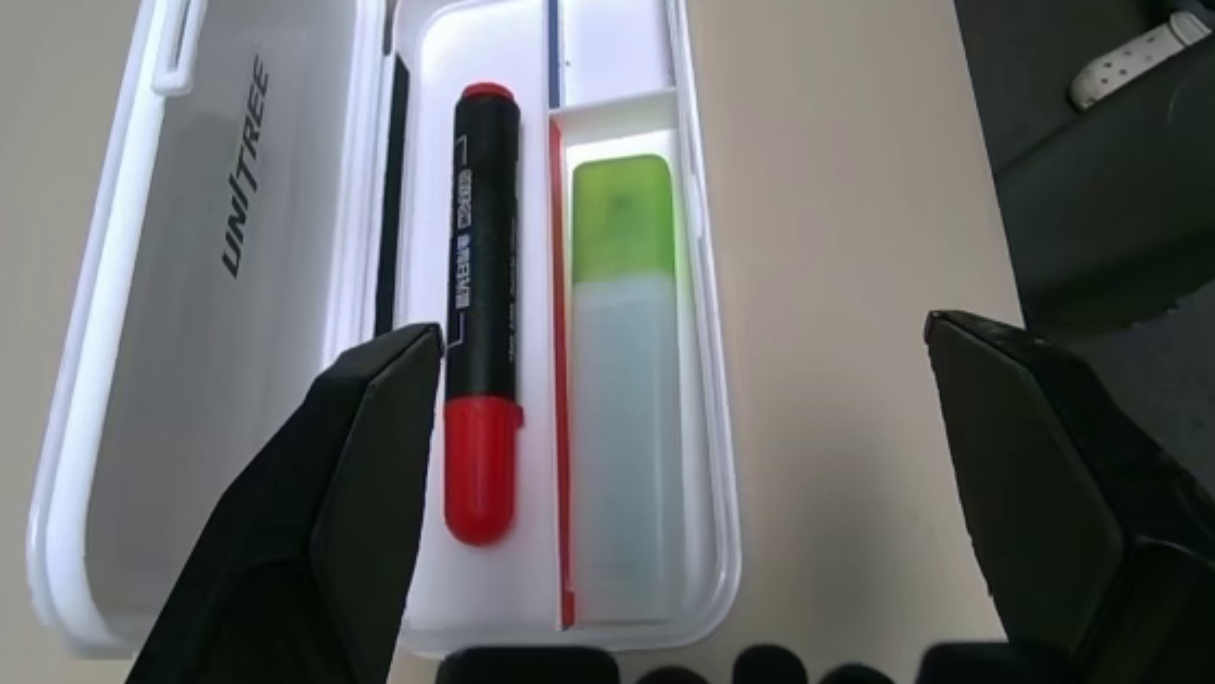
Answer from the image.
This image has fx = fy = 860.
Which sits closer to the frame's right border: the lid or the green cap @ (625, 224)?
the green cap
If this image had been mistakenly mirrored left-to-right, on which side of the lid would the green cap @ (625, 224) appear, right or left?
left
